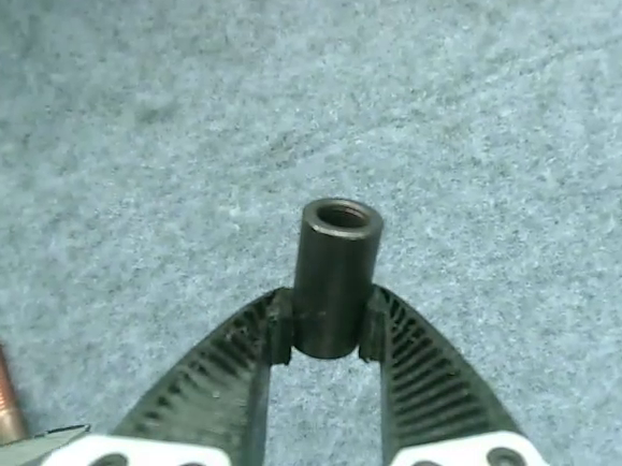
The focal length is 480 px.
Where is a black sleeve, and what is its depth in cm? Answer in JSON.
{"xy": [336, 268], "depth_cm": 10.8}
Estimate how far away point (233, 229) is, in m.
0.186
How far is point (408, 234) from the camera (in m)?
0.184
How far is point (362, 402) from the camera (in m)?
0.174
